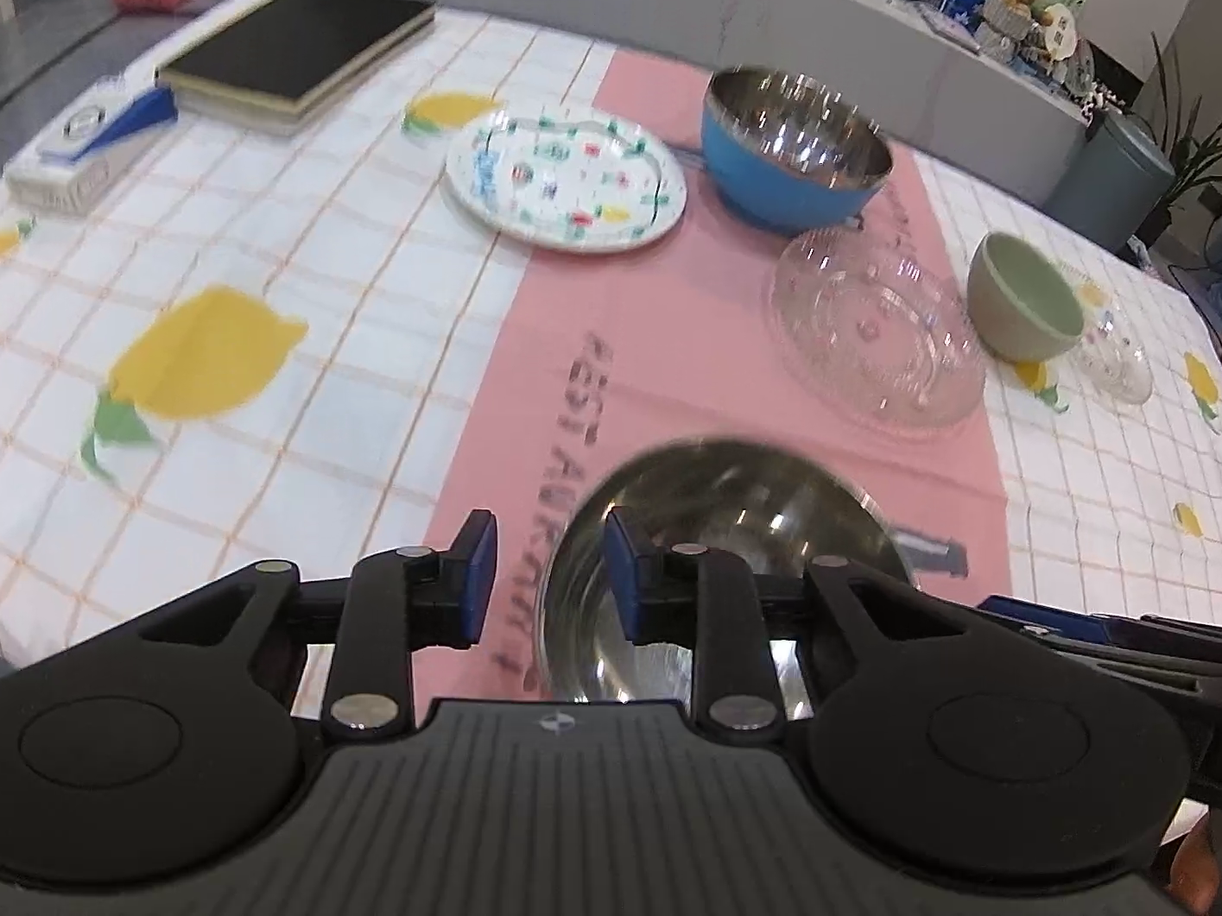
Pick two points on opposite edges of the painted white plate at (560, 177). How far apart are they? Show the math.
Physical size ≈ 15.5 cm
Edges: (447, 159), (686, 195)
Size in pixels = √((686 − 447)² + (195 − 159)²) = 242 px
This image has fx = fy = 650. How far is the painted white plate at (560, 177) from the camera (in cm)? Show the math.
Distance from the camera = focal length × physical size ÷ size in pixels = 650 × 15.5 ÷ 242 = 41.6 cm
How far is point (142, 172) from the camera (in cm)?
36.7
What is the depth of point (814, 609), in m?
0.09
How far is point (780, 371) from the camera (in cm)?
34.2
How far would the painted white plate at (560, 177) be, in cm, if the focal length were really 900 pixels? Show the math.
Distance from the camera = focal length × physical size ÷ size in pixels = 900 × 15.5 ÷ 242 = 57.6 cm
